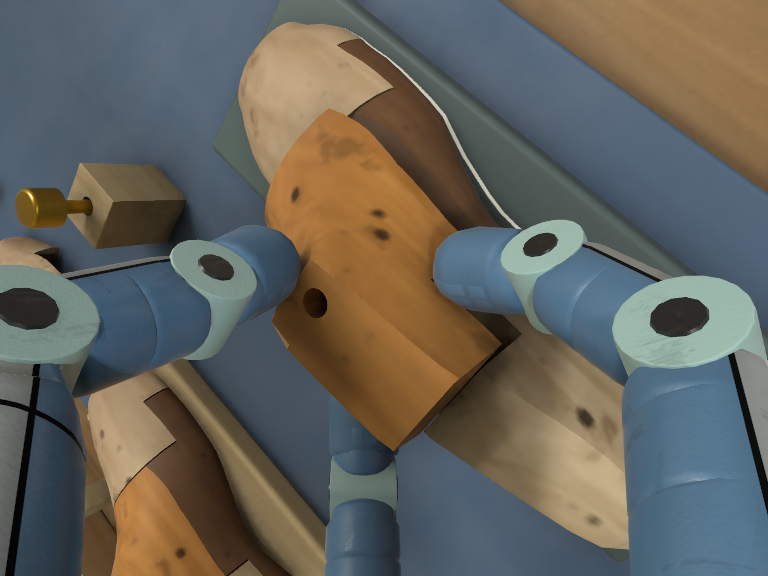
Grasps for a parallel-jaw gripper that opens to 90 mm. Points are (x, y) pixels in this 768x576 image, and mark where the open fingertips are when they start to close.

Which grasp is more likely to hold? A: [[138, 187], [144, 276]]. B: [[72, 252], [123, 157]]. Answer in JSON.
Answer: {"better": "B", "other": "misses"}

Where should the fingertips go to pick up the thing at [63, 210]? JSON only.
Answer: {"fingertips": [[90, 162], [100, 247]]}

